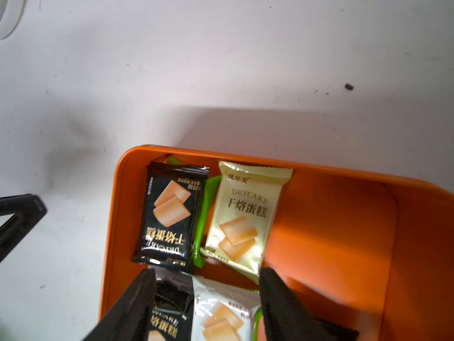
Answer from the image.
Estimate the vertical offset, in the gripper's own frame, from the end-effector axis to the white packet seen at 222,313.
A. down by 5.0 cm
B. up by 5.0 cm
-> A
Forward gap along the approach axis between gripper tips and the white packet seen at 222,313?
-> 1.2 cm
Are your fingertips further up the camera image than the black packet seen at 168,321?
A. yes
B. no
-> A
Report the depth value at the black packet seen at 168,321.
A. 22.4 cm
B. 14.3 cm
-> B
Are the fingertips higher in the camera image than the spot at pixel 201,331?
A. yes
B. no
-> A
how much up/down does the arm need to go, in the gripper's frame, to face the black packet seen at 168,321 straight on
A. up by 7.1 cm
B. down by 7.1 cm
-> B
